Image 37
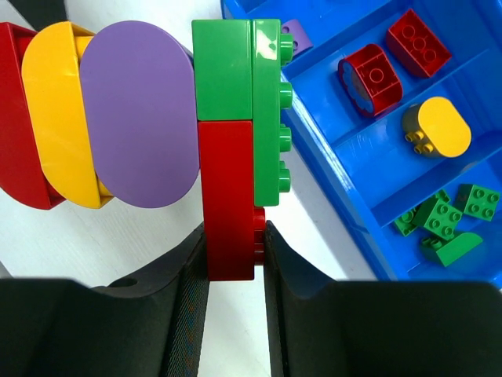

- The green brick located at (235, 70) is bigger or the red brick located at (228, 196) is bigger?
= red brick
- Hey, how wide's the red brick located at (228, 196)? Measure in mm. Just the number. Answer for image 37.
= 19
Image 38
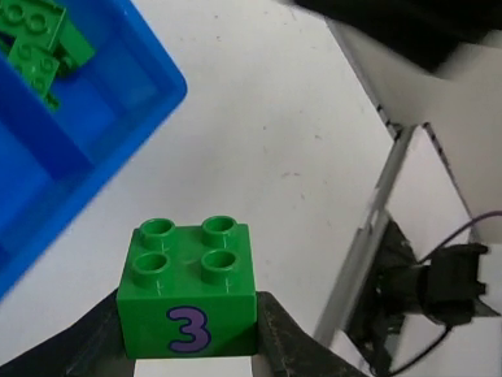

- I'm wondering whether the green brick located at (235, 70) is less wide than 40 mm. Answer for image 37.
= Yep.
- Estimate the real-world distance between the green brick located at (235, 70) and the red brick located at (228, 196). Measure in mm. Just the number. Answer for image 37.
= 43
